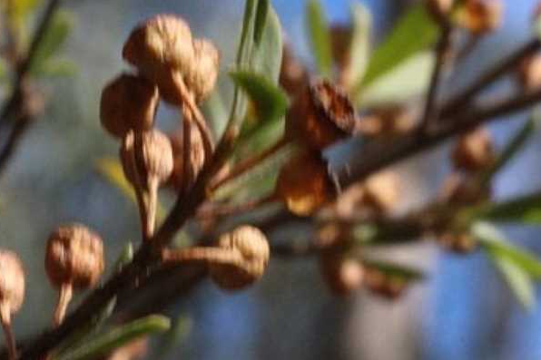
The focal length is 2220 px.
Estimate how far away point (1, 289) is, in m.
0.192
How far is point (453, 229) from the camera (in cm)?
28.3
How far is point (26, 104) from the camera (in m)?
0.288
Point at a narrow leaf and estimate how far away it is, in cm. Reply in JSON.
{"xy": [319, 35], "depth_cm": 29.1}
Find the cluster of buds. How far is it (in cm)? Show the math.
Position in the image: (140, 103)
Opposite edges: (145, 239), (171, 16)
Apparent size = sqrt((171 - 145)**2 + (239 - 16)**2) = 225 px
Actual size ~ 1.9 cm
Distance = focal length * actual size / apparent size = 2220 * 1.9 / 225 = 18.7 cm
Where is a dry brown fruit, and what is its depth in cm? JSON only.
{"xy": [319, 116], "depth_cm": 18.4}
